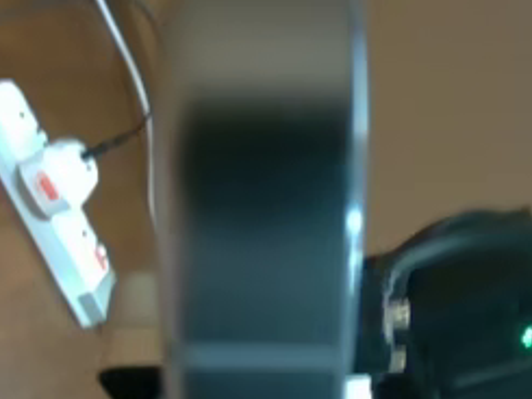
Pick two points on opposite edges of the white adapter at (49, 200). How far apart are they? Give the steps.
Real span ≈ 6.7 cm
Endpoints: (20, 217), (96, 175)
Span in pixels = sqrt((96 - 20)^2 + (217 - 175)^2) = 87 px
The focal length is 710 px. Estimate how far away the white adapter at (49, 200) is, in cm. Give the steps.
Distance from the camera = focal length * real span / span in pixels = 710 * 6.7 / 87 = 54.7 cm
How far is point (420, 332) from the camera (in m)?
0.24
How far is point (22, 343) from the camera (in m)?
0.51
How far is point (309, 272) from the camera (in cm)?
4.8
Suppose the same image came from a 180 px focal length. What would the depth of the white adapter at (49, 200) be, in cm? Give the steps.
Distance from the camera = focal length * real span / span in pixels = 180 * 6.7 / 87 = 13.9 cm
